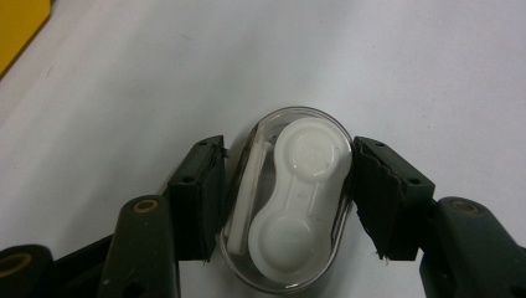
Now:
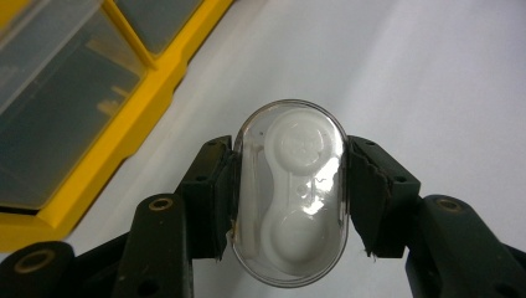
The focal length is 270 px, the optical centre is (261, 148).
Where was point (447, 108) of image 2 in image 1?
[503, 33]
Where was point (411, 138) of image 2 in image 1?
[451, 80]
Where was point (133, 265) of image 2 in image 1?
on the gripper
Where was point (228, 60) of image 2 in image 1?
out of view
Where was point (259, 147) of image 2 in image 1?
moved
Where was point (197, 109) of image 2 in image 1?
[97, 32]
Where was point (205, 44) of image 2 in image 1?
out of view
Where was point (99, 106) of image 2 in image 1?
out of view
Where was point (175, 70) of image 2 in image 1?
out of view
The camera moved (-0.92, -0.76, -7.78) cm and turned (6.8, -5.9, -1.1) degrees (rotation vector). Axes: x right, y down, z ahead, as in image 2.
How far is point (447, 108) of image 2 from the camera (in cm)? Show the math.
Same point in image 1: (503, 33)
Lens distortion: small
Corrected for the turn = (503, 33) rotated by (-6.8, 5.9, 1.1) degrees = (548, 65)
Shift in x = 548 - 447 = 101 px
Pixels from centre = 548 - 261 = 287 px
Depth = (focal length × move right - pixels from centre × move ahead) / shift = (270 × (-0.92) - 287 × (-7.78)) / 101 = (-248.4 - (-2232.86)) / 101 = 1984.46 / 101 = 19.6 cm
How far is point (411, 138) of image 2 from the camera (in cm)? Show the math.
Same point in image 1: (451, 80)
Lens distortion: small
Corrected for the turn = (451, 80) rotated by (-6.8, 5.9, 1.1) degrees = (492, 113)
Shift in x = 492 - 411 = 81 px
Pixels from centre = 492 - 261 = 231 px
Depth = (focal length × move right - pixels from centre × move ahead) / shift = (270 × (-0.92) - 231 × (-7.78)) / 81 = (-248.4 - (-1797.18)) / 81 = 1548.78 / 81 = 19.1 cm
